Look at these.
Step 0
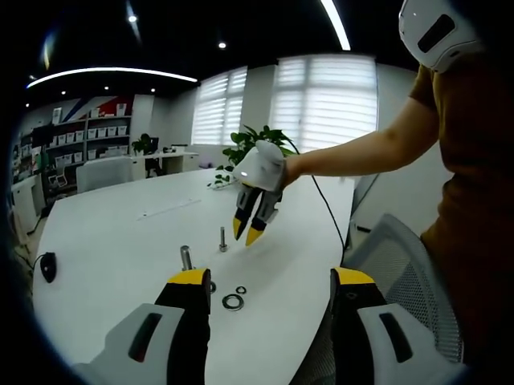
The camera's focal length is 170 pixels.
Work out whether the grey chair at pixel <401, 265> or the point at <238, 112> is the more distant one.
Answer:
the point at <238, 112>
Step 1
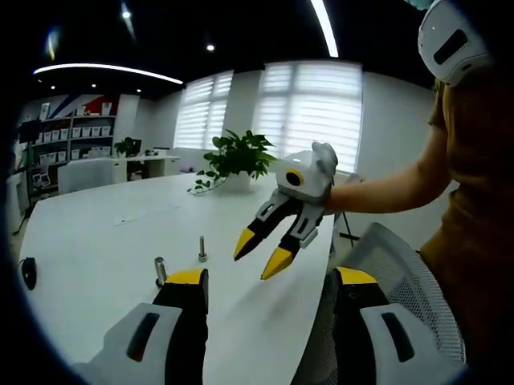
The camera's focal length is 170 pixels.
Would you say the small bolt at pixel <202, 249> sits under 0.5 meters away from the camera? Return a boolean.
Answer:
true
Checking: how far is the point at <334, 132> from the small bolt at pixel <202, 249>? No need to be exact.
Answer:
approximately 2.4 meters
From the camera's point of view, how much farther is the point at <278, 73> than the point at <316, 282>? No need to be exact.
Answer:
approximately 2.0 meters
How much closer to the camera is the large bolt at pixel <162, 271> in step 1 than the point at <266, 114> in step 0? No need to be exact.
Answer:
2.4 meters
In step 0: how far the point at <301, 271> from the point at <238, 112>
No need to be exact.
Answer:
approximately 3.3 meters
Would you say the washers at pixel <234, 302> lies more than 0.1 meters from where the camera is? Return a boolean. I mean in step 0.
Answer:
true
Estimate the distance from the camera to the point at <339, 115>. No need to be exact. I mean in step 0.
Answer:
approximately 2.1 meters
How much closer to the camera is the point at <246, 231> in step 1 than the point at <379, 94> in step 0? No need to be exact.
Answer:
1.4 meters
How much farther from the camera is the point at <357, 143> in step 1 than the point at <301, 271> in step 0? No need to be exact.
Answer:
1.7 meters
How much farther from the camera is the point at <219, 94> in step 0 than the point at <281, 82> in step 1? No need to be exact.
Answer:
0.9 meters
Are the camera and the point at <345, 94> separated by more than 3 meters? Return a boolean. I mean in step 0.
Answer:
false
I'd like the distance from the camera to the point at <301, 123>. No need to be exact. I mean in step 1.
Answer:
approximately 2.3 meters
